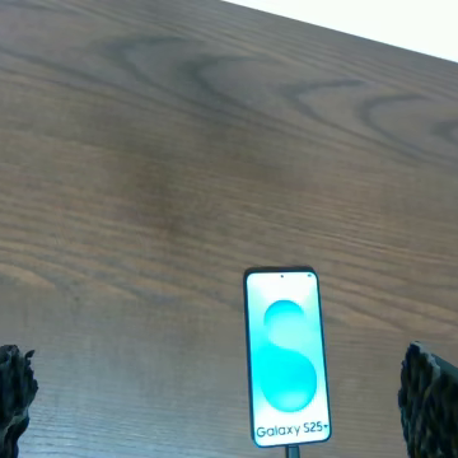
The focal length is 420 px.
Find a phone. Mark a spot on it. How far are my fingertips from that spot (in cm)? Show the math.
Where the fingertips would meet: pixel (216, 375), depth ≈ 9.5 cm
Phone: pixel (289, 401), depth ≈ 37.9 cm
Ahead = object depth − fingertip depth = 37.9 − 9.5 = 28.4 cm
Right of the fingertips ≈ 6.4 cm
Down from the fingertips ≈ 12.4 cm
Straight-line distance = √(ahead² + right² + down²) = √(28.4² + 6.4² + 12.4²) = 31.6 cm
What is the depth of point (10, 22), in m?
0.42
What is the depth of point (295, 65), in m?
0.48
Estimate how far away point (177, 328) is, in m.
0.38
